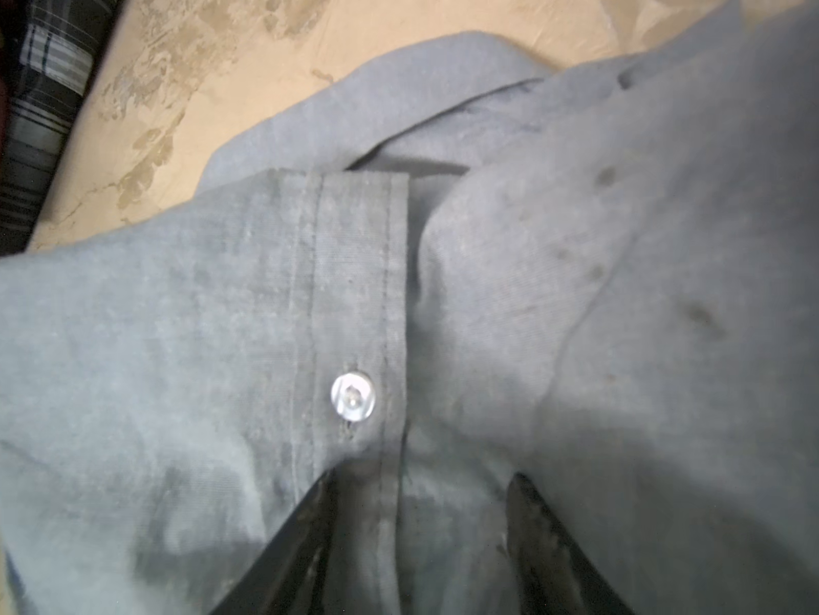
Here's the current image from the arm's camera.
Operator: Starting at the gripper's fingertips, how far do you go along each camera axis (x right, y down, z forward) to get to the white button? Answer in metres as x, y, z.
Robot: (-0.018, -0.027, 0.000)
